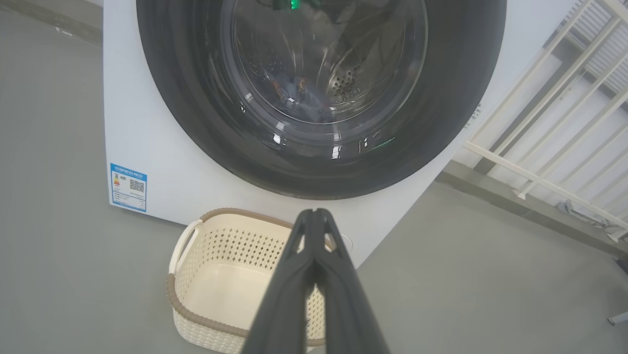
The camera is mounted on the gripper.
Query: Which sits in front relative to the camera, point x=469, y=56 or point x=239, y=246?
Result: Point x=469, y=56
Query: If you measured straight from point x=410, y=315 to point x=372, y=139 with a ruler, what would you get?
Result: 50.5 cm
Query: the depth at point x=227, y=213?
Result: 52.2 cm
